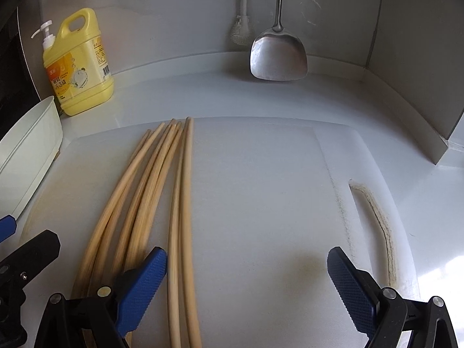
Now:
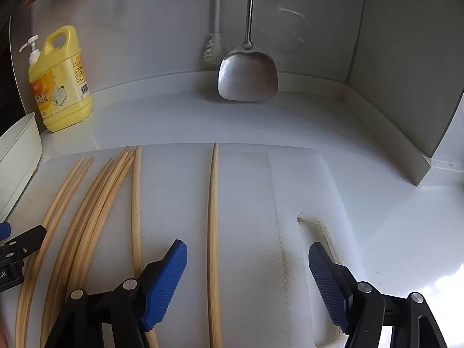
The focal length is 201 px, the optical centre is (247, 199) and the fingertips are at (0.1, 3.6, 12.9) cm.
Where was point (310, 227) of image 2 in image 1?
[356, 193]
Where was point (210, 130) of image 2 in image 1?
[246, 107]
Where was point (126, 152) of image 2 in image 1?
[173, 124]
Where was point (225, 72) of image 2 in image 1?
[256, 53]
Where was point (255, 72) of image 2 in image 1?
[286, 54]
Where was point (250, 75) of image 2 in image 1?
[281, 56]
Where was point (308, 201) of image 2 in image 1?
[354, 170]
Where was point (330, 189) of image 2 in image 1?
[369, 161]
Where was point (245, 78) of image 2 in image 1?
[276, 59]
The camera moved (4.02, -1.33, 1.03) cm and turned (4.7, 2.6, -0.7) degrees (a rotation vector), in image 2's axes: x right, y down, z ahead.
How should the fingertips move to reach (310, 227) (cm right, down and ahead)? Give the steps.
Match in image 1: (356, 193)
Lens distortion: too large to triangulate
Depth by eye ≈ 14.3 cm
Right of the camera ≈ 4.6 cm
Down from the camera ≈ 2.1 cm
From the fingertips = (right, down, depth) - fingertips = (4.6, 2.1, 14.3) - (0.1, 3.6, 12.9) = (4.5, -1.5, 1.4) cm
Between the fingers? no
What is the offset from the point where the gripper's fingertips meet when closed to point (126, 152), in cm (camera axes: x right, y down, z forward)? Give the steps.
Match in image 1: (173, 124)
Lens distortion: too large to triangulate
Depth by eye ≈ 17.4 cm
Right of the camera ≈ -12.4 cm
Down from the camera ≈ -4.8 cm
From the fingertips = (right, down, depth) - fingertips = (-12.4, -4.8, 17.4) - (0.1, 3.6, 12.9) = (-12.5, -8.4, 4.5) cm
Between the fingers? no
